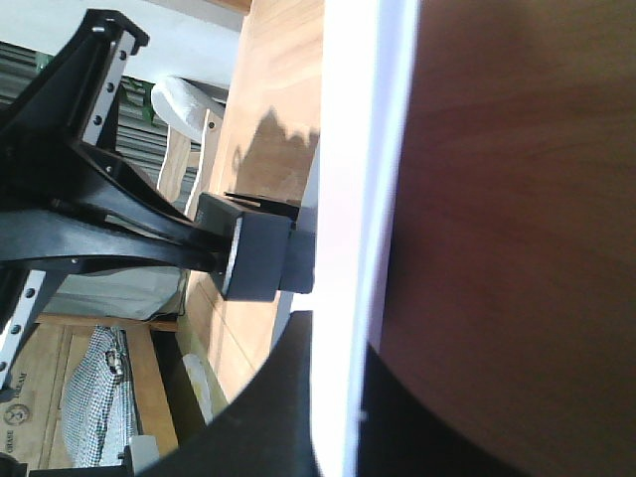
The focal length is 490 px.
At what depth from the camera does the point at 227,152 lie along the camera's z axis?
444 mm

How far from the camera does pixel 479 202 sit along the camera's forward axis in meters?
0.161

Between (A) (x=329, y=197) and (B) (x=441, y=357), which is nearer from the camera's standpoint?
(A) (x=329, y=197)

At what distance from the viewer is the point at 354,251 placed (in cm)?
7.0

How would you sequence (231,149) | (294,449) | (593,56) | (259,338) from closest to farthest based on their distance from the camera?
(294,449), (593,56), (259,338), (231,149)

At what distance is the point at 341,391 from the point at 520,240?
0.086 metres

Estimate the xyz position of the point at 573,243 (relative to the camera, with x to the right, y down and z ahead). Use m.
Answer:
(0.067, 0.006, 0.129)

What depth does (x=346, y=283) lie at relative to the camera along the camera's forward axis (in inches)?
2.74

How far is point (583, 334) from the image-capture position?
0.403 feet

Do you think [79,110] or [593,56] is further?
[79,110]

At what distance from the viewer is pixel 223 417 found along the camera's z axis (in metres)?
0.072

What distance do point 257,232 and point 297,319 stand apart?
0.065 m

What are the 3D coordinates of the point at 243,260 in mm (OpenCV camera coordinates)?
(-25, 13, 169)

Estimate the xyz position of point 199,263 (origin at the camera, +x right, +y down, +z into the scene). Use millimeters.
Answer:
(-41, 15, 171)

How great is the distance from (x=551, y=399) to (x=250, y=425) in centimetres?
9.2

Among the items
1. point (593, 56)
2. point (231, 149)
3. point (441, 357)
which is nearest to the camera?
point (593, 56)

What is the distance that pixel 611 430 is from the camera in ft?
0.371

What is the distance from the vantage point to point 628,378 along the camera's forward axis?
0.366 feet

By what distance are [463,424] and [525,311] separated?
4.2 centimetres

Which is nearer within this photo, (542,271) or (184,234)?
(542,271)

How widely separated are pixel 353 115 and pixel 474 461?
49mm

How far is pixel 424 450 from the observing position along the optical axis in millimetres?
64

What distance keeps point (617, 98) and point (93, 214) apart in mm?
166
